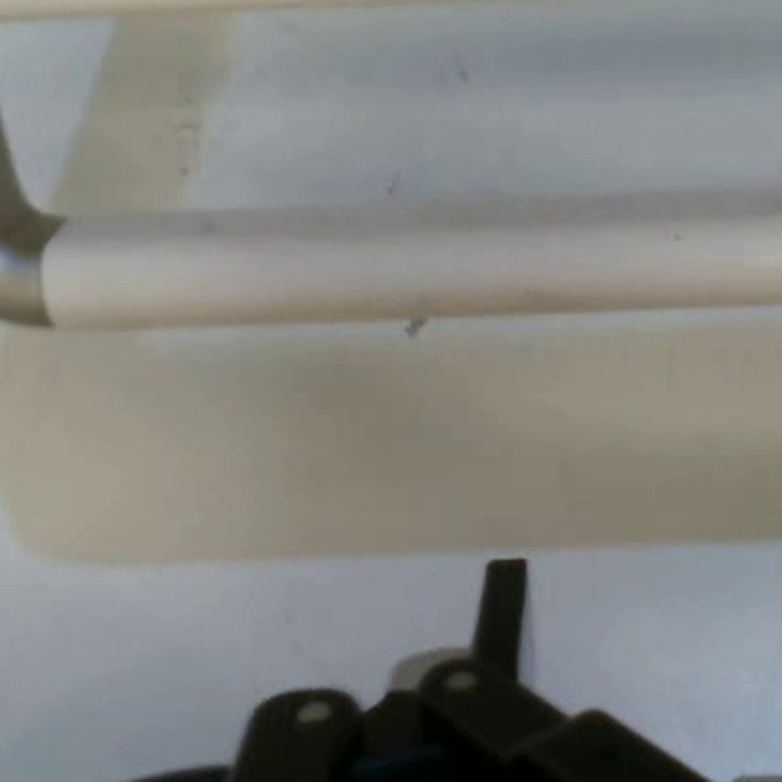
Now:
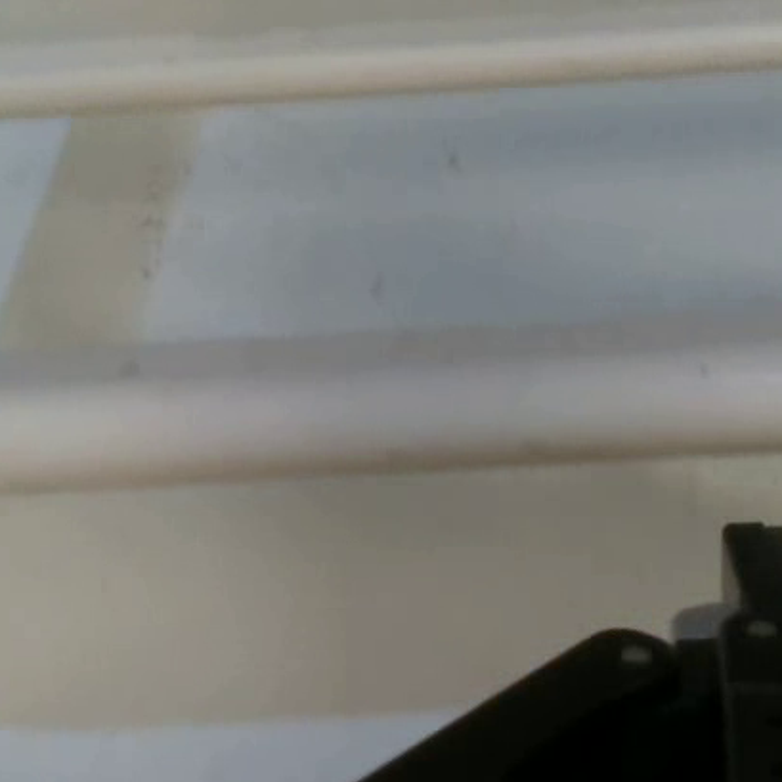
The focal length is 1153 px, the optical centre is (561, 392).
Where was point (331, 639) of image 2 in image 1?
[355, 494]
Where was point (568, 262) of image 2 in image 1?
[570, 169]
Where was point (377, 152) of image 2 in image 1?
[396, 64]
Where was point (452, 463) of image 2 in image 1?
[474, 311]
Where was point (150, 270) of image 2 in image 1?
[188, 168]
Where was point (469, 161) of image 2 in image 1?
[480, 74]
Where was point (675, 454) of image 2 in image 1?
[657, 306]
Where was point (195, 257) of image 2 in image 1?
[229, 157]
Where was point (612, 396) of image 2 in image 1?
[607, 256]
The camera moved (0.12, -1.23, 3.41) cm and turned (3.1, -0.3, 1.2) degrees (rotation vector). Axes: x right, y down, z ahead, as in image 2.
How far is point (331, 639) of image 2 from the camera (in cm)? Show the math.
Same point in image 1: (355, 494)
Lens distortion: small
Corrected for the turn = (355, 494) rotated by (-3.1, 0.3, -1.2) degrees = (363, 561)
Disparity in y = 561 - 639 = -78 px
Pixels from centre = 561 - 392 = 169 px
Depth = (focal length * move down - pixels from centre * move ahead) / disparity = (1153 * (-1.23) - 169 * 3.41) / (-78) = (-1418.19 - 576.29) / (-78) = -1994.48 / (-78) = 25.6 cm
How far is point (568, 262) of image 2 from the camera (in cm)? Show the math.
Same point in image 1: (570, 169)
Lens distortion: small
Corrected for the turn = (570, 169) rotated by (-3.1, 0.3, -1.2) degrees = (572, 233)
Disparity in y = 233 - 262 = -29 px
Pixels from centre = 233 - 392 = -159 px
Depth = (focal length * move down - pixels from centre * move ahead) / disparity = (1153 * (-1.23) - (-159) * 3.41) / (-29) = (-1418.19 - (-542.19)) / (-29) = -876 / (-29) = 30.2 cm
